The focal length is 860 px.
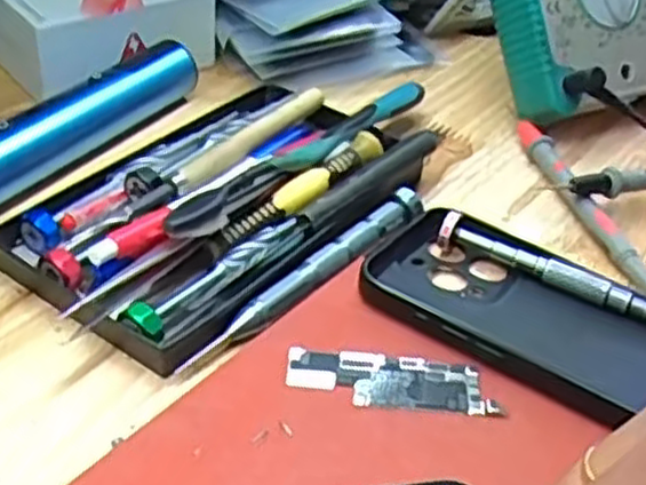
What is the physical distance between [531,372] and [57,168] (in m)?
0.223

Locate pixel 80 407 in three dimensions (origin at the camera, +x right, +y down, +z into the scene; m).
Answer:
(-0.081, 0.055, 0.290)

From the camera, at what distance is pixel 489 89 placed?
487 millimetres

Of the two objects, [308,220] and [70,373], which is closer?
[70,373]

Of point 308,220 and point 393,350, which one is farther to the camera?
point 308,220

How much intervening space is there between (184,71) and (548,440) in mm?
267

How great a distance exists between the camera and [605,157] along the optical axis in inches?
17.61

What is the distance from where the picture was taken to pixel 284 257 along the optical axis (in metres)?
0.340

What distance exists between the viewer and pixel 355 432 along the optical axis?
0.280 meters

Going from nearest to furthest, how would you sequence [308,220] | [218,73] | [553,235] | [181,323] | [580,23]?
1. [181,323]
2. [308,220]
3. [553,235]
4. [580,23]
5. [218,73]

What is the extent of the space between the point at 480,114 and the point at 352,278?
170mm

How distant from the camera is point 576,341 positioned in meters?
0.323

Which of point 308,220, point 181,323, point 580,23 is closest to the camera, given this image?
point 181,323

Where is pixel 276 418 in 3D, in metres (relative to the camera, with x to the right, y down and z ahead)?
(-0.015, 0.057, 0.281)

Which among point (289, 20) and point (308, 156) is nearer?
point (308, 156)

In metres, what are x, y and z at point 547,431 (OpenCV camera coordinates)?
(0.074, 0.062, 0.283)

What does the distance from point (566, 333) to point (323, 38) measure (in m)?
0.215

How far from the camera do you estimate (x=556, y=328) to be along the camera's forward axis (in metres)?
0.327

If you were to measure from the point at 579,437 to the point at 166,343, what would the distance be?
5.68 inches

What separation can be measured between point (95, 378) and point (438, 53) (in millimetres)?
313

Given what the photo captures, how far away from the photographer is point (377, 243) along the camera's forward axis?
1.188 ft

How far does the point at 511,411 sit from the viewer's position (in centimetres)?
29.1

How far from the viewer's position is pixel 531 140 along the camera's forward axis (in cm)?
43.5
